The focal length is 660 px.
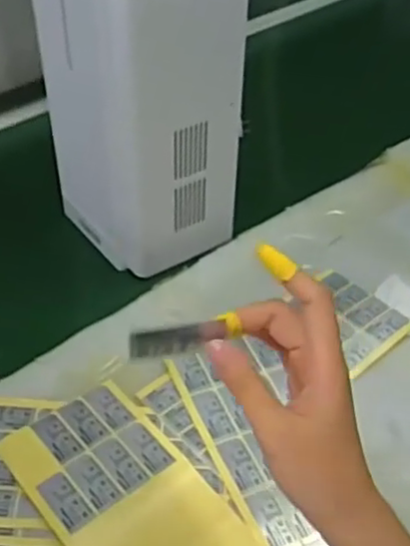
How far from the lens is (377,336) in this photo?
66.6 centimetres

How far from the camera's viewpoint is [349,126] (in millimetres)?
2142

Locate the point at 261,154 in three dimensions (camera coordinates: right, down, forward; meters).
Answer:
(0.209, -0.431, 2.459)

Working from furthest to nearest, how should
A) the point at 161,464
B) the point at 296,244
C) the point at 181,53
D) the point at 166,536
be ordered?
the point at 296,244, the point at 181,53, the point at 161,464, the point at 166,536

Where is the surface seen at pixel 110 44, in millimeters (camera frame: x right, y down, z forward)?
(-81, -195, 584)

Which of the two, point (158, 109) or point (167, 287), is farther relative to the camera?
point (167, 287)

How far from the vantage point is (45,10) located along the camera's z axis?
64.3 cm

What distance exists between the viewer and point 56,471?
21.10 inches

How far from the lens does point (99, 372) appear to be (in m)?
0.619

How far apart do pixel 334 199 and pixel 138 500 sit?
1.519 ft

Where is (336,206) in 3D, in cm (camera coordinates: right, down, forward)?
(16.2, -8.1, 81.7)

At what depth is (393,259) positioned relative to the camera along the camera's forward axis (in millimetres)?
769

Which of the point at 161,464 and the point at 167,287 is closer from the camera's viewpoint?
the point at 161,464

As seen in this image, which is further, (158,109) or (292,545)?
(158,109)

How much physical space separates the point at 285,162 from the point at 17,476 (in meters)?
1.990

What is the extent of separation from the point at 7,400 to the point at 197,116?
1.059 feet

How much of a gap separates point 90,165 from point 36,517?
36.3 cm

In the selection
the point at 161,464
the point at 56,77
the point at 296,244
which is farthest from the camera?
the point at 296,244

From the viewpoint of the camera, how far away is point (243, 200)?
8.333 ft

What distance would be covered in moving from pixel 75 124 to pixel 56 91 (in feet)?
0.125

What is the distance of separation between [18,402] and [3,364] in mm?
61

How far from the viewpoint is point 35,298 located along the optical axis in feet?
2.394

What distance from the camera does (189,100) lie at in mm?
642
